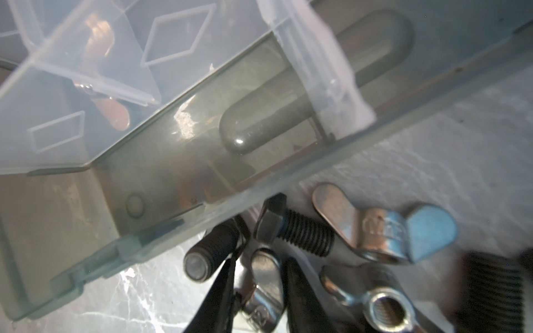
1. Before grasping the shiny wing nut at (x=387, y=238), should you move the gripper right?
Yes
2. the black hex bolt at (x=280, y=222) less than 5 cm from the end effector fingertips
Yes
